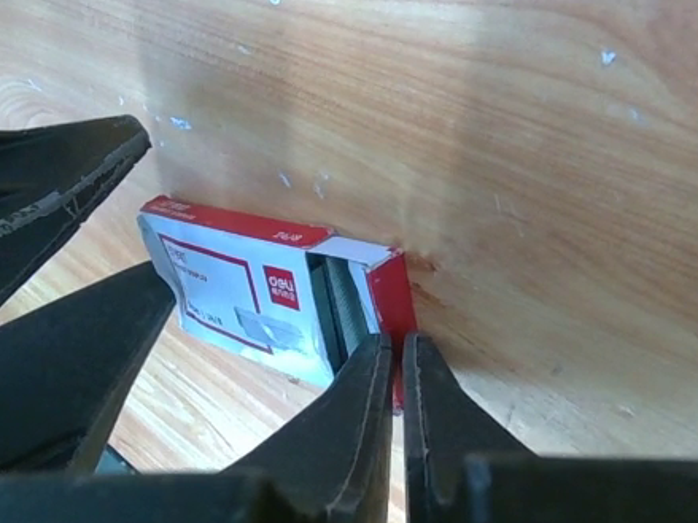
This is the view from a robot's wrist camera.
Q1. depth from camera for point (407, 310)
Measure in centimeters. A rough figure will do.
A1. It's roughly 15 centimetres from the lens.

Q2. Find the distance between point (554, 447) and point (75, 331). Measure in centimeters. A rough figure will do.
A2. I get 13 centimetres.

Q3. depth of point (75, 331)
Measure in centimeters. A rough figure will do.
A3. Looks like 19 centimetres.

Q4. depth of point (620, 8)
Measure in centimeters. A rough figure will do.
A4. About 9 centimetres.

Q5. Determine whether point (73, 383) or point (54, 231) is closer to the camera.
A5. Point (54, 231) is nearer.

